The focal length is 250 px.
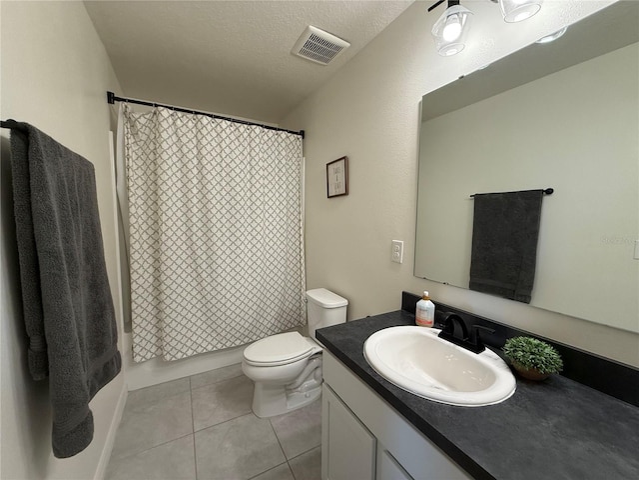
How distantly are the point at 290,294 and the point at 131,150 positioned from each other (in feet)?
5.25

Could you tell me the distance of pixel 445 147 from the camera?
1.12 metres

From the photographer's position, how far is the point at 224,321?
79.7 inches

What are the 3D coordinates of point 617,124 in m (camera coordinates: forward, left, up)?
(0.69, -0.82, 0.32)

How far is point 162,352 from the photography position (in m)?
1.87

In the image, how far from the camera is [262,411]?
1.60 meters

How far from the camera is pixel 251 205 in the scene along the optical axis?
204cm

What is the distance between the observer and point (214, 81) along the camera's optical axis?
1855 millimetres

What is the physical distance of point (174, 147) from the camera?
5.74 feet

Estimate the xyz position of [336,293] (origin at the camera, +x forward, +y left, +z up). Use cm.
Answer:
(189, -13, -40)

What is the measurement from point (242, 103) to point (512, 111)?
203cm

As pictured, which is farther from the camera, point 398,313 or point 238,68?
point 238,68

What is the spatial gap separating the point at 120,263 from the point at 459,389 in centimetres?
210

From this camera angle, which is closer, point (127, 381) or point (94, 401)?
point (94, 401)

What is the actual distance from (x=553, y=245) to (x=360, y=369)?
0.75 m

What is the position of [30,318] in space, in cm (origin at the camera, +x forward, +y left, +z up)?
(66, 76, -21)

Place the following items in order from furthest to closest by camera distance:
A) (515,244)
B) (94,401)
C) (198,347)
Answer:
(198,347) → (94,401) → (515,244)

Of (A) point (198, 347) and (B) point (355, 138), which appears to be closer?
(B) point (355, 138)

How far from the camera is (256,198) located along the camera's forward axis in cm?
206

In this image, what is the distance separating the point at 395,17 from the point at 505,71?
2.31 feet

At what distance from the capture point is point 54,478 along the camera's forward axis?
0.83 m

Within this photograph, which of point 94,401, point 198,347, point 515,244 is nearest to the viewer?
point 515,244

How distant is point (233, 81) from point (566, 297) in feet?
7.32
